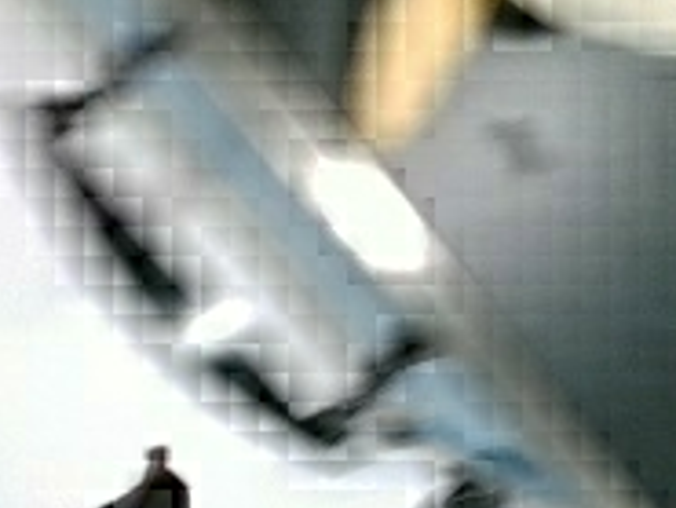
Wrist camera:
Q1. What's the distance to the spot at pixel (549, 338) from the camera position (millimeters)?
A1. 499 millimeters

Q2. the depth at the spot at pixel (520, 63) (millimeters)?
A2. 513 millimeters

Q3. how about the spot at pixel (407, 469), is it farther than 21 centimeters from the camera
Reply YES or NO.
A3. YES

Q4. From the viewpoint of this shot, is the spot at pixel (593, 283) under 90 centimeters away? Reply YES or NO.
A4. YES

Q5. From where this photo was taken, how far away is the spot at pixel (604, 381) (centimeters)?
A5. 49.7 centimeters

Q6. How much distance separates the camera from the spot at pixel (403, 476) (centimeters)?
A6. 49.0 centimeters

